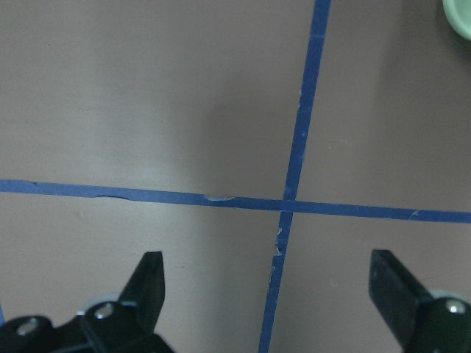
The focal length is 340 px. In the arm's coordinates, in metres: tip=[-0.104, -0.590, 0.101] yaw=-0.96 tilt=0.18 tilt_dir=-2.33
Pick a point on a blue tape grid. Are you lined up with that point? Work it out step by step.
Blue tape grid: pixel (294, 207)
Where the gripper would land: (254, 176)
Gap right in the image: about 0.030 m
Gap up in the image: about -0.026 m
Image right, in the arm's axes = (cos(yaw), sin(yaw)) = (cos(-0.96), sin(-0.96)) = (0.574, -0.819)
Image up, in the arm's axes = (-sin(yaw), cos(yaw)) = (0.819, 0.574)
Move = gap right * image right + gap up * image up = 0.030 * (0.574, -0.819) + (-0.026) * (0.819, 0.574) = (-0.004, -0.039) m
Goal = tip + move = (-0.104, -0.590) + (-0.004, -0.039) = (-0.108, -0.629) m
Length of the move = sqrt((-0.004)^2 + (-0.039)^2) = 0.039 m
Lined up (within 0.02 m)? 0.039 >= 0.02, so no
